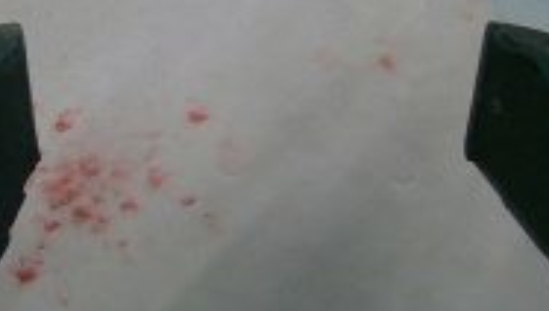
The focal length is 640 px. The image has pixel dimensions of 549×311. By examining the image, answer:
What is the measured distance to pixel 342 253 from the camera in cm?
13.0

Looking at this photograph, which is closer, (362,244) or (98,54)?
(362,244)

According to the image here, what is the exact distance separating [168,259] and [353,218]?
3.9 cm

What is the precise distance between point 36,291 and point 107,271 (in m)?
0.015

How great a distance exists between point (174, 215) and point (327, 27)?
2.32 inches

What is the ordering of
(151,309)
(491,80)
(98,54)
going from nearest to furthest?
(491,80) < (151,309) < (98,54)

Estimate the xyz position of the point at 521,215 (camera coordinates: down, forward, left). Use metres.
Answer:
(0.009, 0.099, -0.036)

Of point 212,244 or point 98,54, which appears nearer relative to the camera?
point 212,244

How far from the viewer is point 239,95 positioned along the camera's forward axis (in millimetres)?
148

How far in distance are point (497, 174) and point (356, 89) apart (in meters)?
0.050

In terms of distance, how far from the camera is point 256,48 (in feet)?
0.506

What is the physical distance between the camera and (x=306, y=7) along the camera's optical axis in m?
0.159

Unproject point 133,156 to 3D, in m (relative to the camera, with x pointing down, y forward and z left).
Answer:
(0.000, 0.143, 0.032)

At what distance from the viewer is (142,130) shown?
14.6cm

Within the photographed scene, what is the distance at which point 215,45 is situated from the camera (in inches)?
6.13

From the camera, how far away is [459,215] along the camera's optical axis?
0.431 ft

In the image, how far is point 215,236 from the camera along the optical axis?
133mm

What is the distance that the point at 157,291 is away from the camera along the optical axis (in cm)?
12.9

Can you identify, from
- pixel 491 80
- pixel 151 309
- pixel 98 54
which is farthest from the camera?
pixel 98 54

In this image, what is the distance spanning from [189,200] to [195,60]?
1.46 inches

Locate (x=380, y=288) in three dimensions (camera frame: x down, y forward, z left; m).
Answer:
(0.025, 0.126, -0.020)

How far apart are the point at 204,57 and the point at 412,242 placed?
0.065 metres

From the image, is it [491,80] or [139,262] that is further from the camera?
[139,262]
